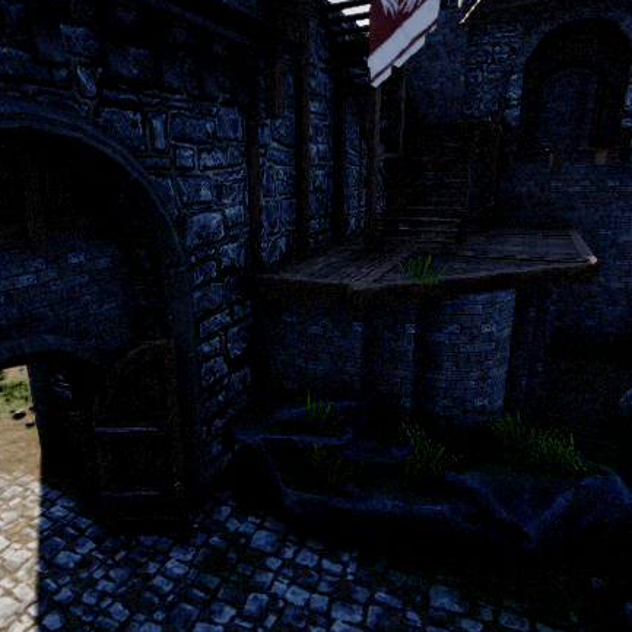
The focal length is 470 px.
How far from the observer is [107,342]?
7.31 meters

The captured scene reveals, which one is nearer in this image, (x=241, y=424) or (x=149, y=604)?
(x=149, y=604)

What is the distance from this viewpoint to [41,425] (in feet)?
31.5

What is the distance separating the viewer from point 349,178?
1425 cm

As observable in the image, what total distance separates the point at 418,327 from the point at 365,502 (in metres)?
3.33

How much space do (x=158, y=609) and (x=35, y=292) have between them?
4.80 m

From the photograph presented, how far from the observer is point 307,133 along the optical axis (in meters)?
10.7

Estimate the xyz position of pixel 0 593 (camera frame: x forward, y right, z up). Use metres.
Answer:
(6.60, -4.72, -4.14)

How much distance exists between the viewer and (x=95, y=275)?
22.7ft

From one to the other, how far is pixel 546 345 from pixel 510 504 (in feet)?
34.4

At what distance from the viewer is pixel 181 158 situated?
704 cm

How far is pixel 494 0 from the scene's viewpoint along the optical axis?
1479cm

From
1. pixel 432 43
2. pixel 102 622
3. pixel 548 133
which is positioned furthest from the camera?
pixel 548 133

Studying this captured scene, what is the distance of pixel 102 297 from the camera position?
7.10 meters

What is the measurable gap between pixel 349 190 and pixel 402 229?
14.2 ft

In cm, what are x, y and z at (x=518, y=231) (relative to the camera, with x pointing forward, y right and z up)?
(1515, 610, 264)

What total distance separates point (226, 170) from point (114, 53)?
9.85ft

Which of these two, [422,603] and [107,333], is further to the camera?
[107,333]

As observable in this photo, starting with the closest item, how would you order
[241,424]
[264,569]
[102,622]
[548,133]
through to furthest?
[102,622] → [264,569] → [241,424] → [548,133]

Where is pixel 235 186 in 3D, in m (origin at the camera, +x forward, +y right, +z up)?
(8.56, -1.54, 2.45)

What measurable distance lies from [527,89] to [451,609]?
1599 centimetres

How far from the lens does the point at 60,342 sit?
20.3 ft

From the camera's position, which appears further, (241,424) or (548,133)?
(548,133)
